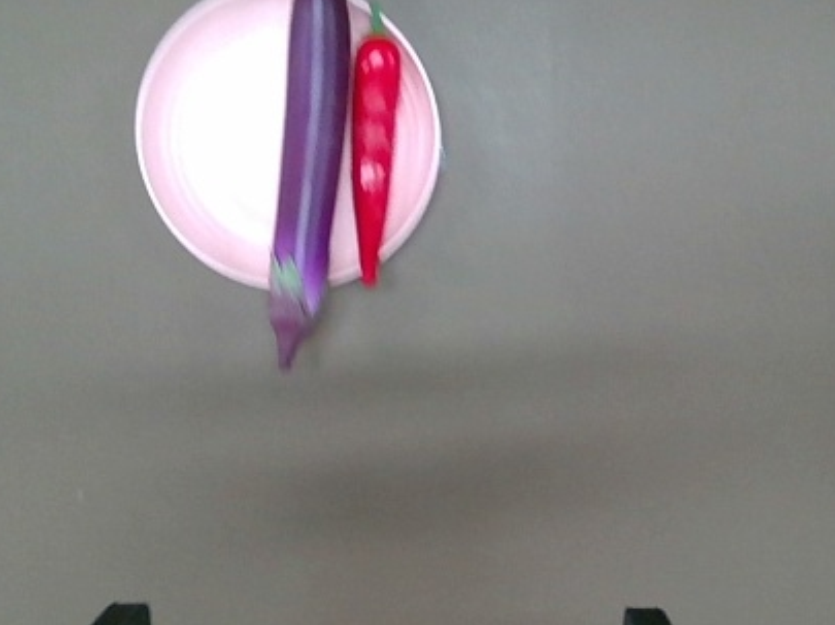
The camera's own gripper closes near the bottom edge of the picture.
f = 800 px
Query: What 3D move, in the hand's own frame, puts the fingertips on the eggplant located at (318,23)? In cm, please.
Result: To get to the eggplant located at (318,23): 6.3 cm left, 20.9 cm up and 32.4 cm forward.
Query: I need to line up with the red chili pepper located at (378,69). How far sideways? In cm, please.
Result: Roughly 3.0 cm left for the red chili pepper located at (378,69).
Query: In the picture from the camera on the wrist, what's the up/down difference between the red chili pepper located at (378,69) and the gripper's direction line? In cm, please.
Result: Shift 19.1 cm up to line up.
